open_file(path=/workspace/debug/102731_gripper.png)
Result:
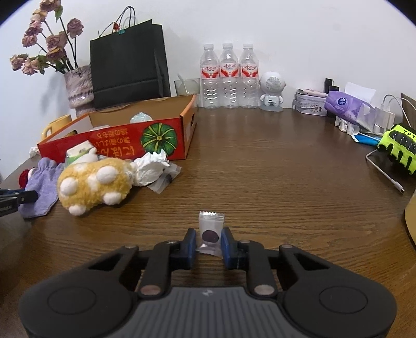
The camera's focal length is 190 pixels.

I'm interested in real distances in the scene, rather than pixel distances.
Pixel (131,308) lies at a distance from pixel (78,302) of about 1.8 centimeters.
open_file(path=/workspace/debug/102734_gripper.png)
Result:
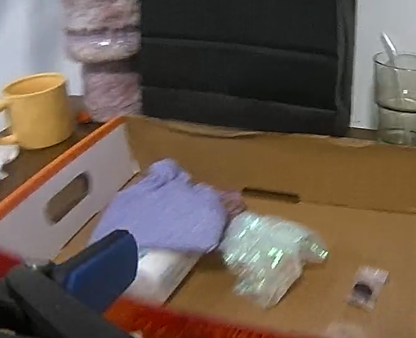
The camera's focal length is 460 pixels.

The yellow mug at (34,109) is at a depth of 56.8 centimeters.
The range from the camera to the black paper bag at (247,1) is 47.9 centimeters.
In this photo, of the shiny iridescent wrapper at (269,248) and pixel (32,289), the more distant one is the shiny iridescent wrapper at (269,248).
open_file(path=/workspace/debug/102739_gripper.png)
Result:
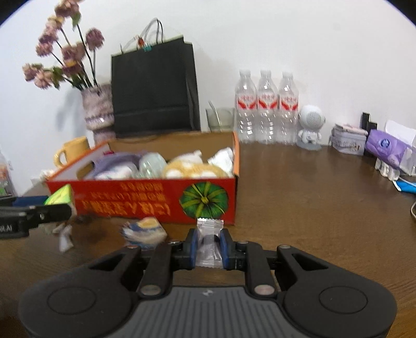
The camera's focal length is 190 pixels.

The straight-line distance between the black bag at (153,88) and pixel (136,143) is 17.0 centimeters.
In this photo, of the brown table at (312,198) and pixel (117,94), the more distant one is pixel (117,94).
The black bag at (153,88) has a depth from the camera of 47.0 centimeters.
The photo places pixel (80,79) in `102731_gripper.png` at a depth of 49.2 centimeters.
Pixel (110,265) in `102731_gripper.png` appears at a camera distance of 7.5 centimeters.
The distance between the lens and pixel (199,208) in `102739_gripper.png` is 23.9 centimeters.
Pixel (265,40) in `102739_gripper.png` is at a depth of 44.0 centimeters.
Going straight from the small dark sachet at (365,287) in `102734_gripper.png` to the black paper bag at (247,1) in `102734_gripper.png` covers 32.0 centimeters.
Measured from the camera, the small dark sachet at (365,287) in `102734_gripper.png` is 33.2 centimeters away.
